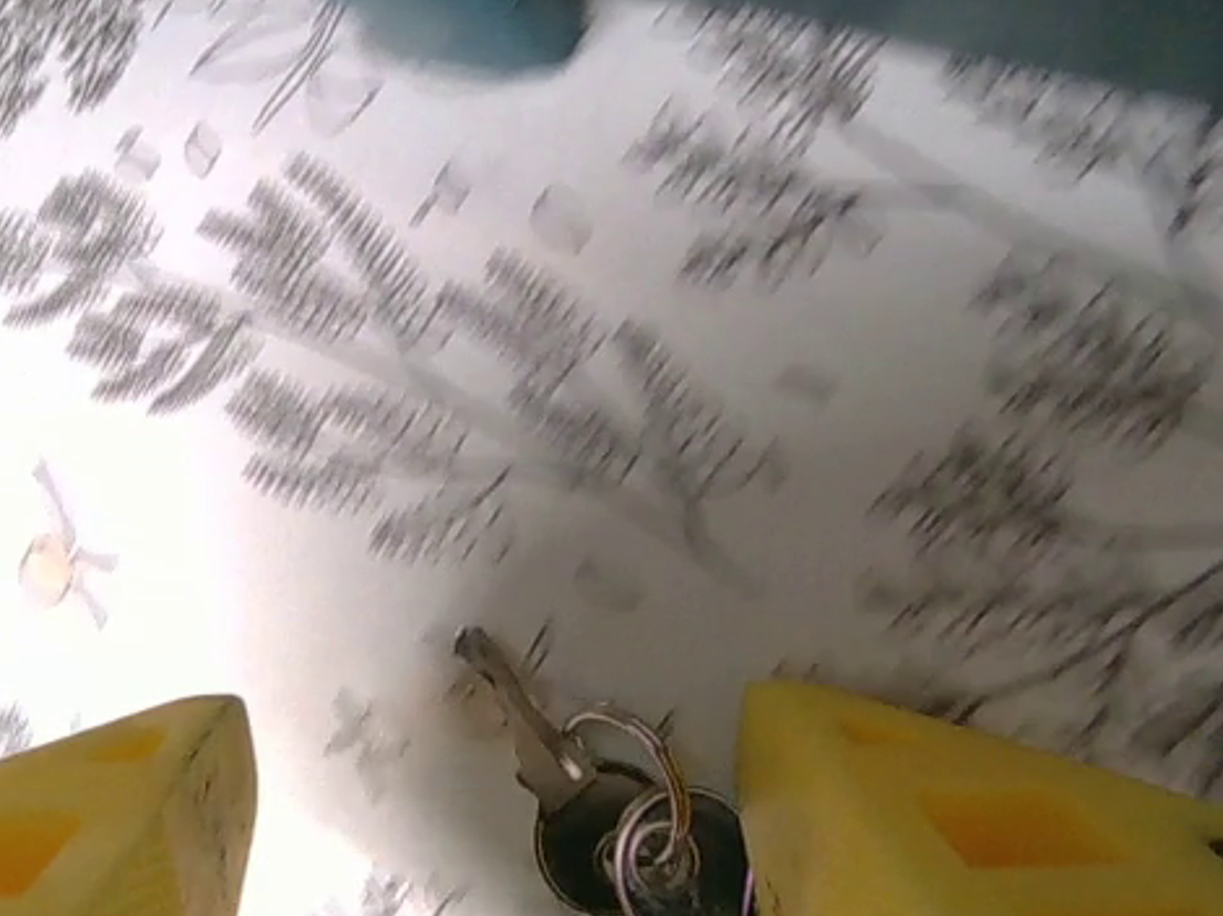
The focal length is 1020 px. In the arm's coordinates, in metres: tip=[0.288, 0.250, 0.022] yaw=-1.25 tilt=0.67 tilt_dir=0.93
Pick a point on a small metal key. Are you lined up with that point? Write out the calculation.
Small metal key: pixel (584, 792)
Going straight down, the gripper lands at: (538, 710)
Gap right in the picture ≈ 0.004 m
Gap up in the picture ≈ -0.007 m
Picture right, in the arm's axes = (cos(yaw), sin(yaw)) = (cos(-1.25), sin(-1.25)) = (0.315, -0.949)
Picture up, in the arm's axes = (-sin(yaw), cos(yaw)) = (0.949, 0.315)
Move = gap right × picture right + gap up × picture up = 0.004 × (0.315, -0.949) + (-0.007) × (0.949, 0.315) = (-0.005, -0.006) m
New position = tip + move = (0.288, 0.250) + (-0.005, -0.006) = (0.283, 0.244) m
Distance to move = √((-0.005)² + (-0.006)²) = 0.008 m
Lined up (within 0.02 m)? 0.008 < 0.02, so yes
